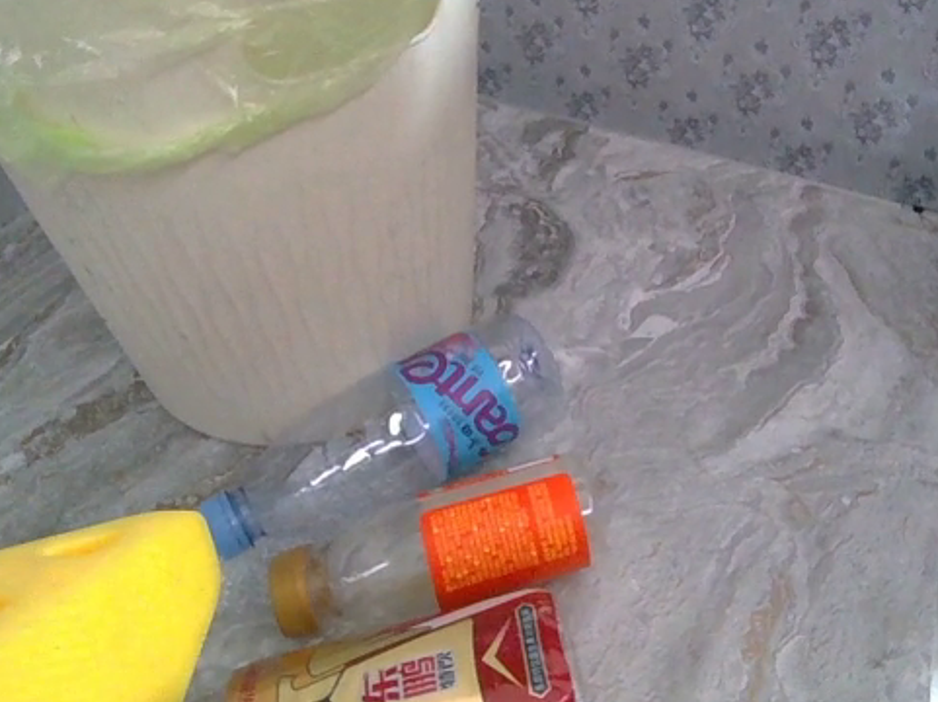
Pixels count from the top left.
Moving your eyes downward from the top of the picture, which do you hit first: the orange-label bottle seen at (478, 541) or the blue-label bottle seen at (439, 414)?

the blue-label bottle

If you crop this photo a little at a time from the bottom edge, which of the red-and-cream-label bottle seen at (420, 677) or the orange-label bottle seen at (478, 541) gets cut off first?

the red-and-cream-label bottle

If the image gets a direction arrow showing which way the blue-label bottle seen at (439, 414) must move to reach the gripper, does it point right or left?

right

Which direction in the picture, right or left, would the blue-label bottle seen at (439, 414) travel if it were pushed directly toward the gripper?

right

